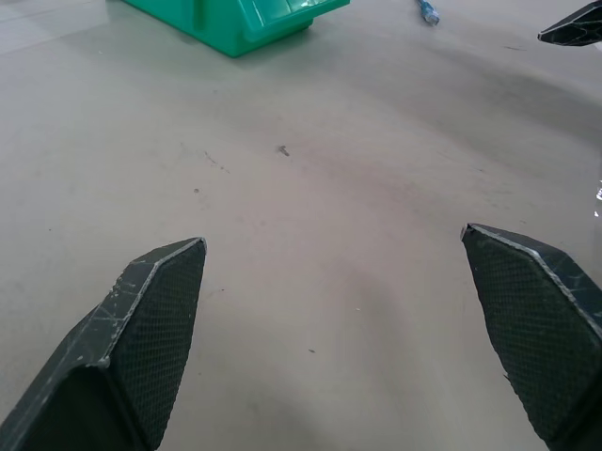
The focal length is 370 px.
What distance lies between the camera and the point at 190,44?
0.860 feet

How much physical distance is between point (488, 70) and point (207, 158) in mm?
243

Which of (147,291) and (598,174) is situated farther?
(598,174)

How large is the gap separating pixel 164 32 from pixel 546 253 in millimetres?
289

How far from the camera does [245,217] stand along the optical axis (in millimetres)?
159

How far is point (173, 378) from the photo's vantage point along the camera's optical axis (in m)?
0.076

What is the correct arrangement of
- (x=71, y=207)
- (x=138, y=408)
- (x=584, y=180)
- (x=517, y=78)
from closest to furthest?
(x=138, y=408) → (x=71, y=207) → (x=584, y=180) → (x=517, y=78)

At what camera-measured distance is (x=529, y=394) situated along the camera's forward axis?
0.072 meters

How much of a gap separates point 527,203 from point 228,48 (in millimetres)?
203

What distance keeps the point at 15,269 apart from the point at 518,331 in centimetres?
15.4

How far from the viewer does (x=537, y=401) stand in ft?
0.227

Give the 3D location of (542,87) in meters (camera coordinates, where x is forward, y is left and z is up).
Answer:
(0.286, -0.189, 0.108)

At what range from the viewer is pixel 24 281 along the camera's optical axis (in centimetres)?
12.6

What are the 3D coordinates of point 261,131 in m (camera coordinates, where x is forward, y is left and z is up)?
(0.202, 0.021, 0.052)

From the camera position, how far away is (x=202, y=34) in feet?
0.831

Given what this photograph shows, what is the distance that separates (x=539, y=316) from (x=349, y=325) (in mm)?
68

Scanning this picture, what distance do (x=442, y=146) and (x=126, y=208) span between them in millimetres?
171

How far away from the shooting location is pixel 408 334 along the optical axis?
127 mm

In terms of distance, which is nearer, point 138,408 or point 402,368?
point 138,408

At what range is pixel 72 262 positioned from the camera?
0.132 meters

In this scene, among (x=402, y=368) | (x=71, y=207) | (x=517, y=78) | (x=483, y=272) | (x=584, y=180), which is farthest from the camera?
(x=517, y=78)

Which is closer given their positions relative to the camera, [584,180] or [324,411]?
[324,411]

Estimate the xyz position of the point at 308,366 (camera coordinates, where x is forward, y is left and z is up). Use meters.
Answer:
(0.117, -0.003, -0.044)
